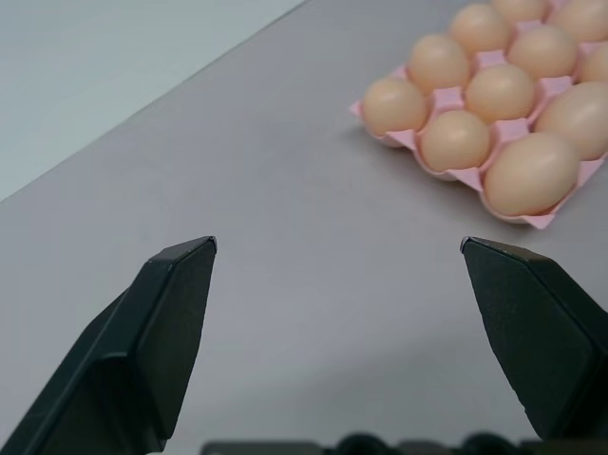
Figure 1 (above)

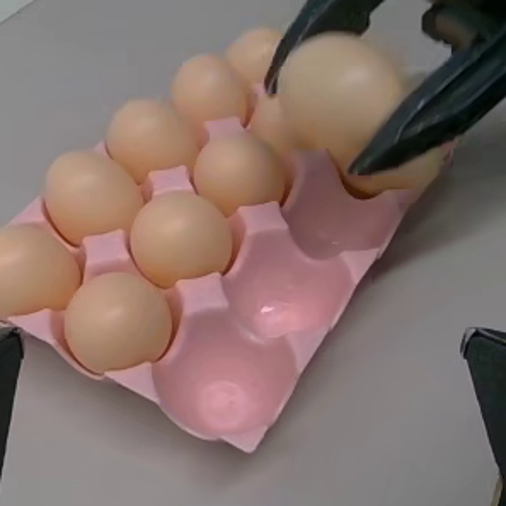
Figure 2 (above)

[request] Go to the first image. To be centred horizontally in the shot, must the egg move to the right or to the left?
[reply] Left
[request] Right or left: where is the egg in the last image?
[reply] Left
